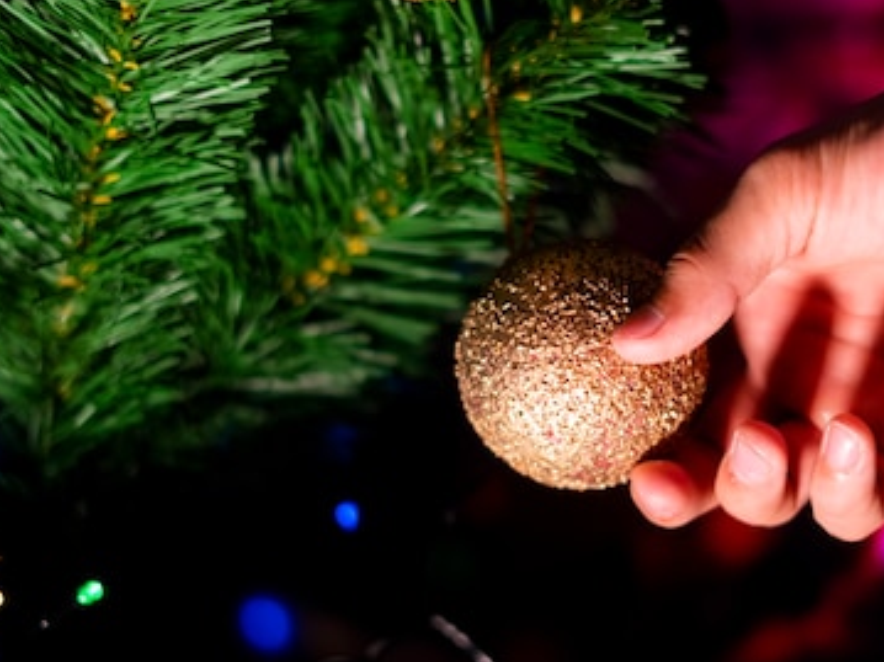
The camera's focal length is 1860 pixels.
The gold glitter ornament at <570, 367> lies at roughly 423mm from the camera.
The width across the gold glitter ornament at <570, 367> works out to 57mm.
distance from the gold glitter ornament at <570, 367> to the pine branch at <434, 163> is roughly 70mm
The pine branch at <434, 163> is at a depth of 457mm.
